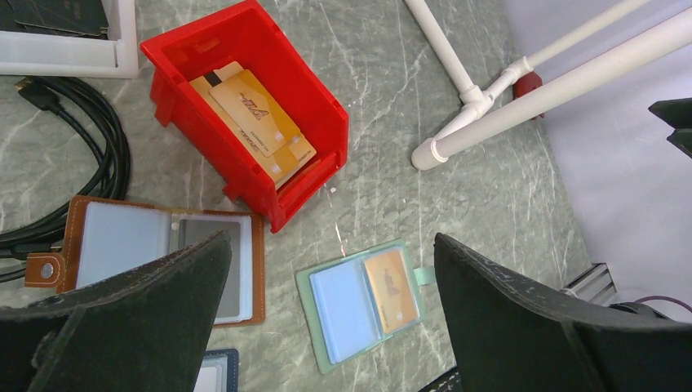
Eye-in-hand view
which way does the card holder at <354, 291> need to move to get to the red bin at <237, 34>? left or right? left
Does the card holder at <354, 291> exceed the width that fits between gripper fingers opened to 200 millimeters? nope
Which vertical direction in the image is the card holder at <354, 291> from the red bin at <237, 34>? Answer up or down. down
